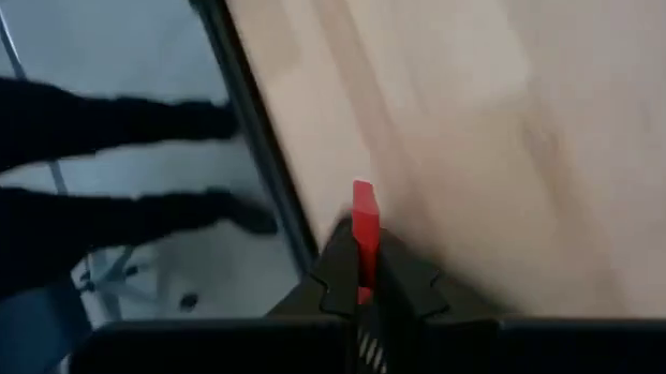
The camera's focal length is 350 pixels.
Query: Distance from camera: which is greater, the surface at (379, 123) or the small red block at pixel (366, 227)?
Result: the surface at (379, 123)
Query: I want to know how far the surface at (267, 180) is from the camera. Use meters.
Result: 0.294 m
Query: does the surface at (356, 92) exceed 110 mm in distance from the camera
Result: yep
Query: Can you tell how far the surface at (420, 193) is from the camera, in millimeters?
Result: 252 mm
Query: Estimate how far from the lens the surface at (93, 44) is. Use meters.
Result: 1.526 m
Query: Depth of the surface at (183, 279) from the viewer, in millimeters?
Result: 1498 mm
